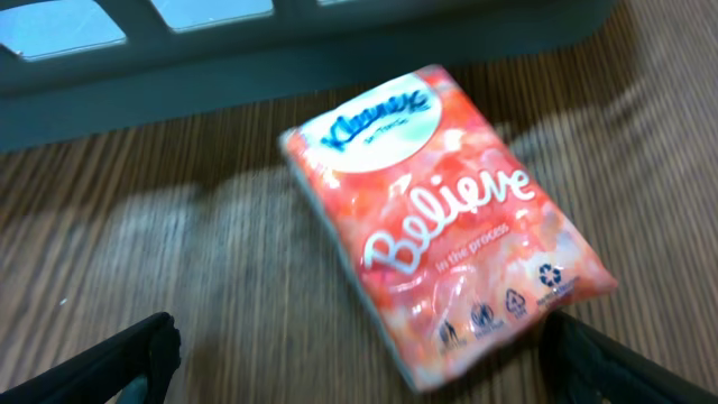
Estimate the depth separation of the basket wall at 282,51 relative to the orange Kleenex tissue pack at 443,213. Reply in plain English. Close to 33 millimeters.
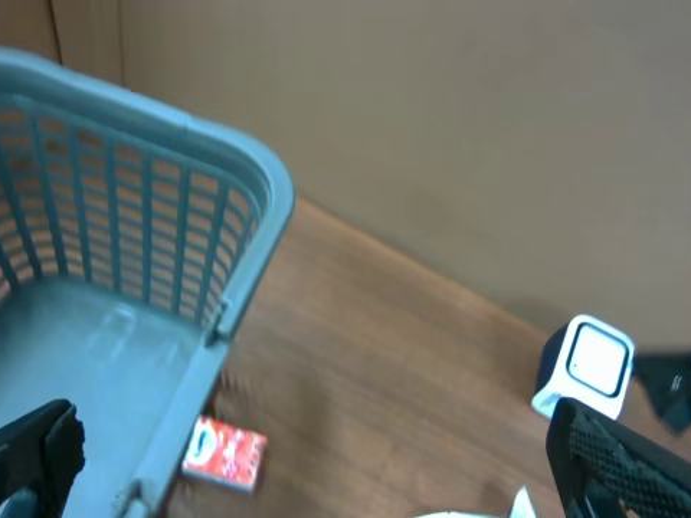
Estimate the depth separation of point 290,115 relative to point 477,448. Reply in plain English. Close to 109 millimeters.
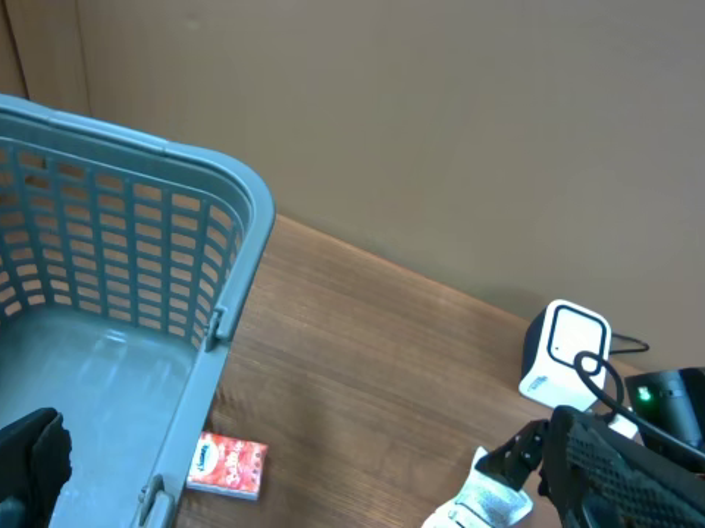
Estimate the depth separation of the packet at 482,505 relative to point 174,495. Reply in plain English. Close to 213 millimeters.
